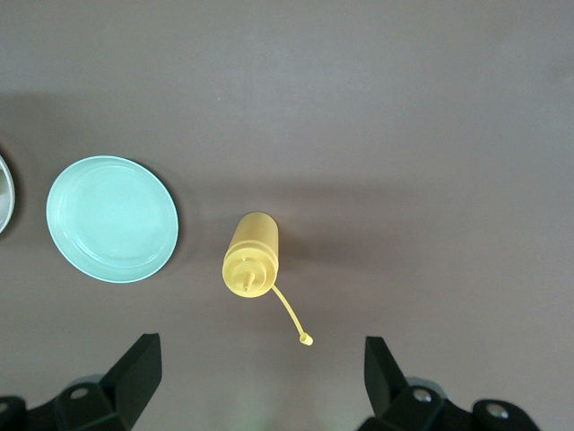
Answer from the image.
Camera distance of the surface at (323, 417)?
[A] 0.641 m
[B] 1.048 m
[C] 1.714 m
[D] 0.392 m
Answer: [A] 0.641 m
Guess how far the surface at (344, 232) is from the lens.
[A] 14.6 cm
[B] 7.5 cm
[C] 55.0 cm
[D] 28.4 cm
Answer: [C] 55.0 cm
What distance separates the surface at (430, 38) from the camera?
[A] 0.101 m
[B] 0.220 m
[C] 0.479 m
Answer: [C] 0.479 m
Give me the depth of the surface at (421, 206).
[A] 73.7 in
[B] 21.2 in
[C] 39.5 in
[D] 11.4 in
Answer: [B] 21.2 in
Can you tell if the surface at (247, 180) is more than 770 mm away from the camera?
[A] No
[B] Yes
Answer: [A] No
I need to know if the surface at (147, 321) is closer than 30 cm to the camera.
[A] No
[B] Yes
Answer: [A] No
